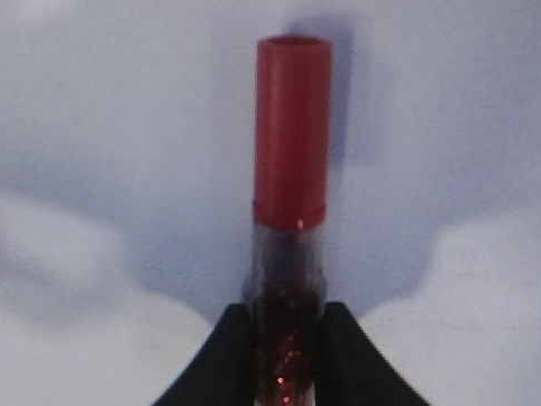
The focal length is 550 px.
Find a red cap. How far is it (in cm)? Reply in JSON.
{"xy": [292, 129], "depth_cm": 9.3}
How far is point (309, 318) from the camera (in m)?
0.109
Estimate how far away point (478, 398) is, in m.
0.133
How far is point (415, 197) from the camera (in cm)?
11.0
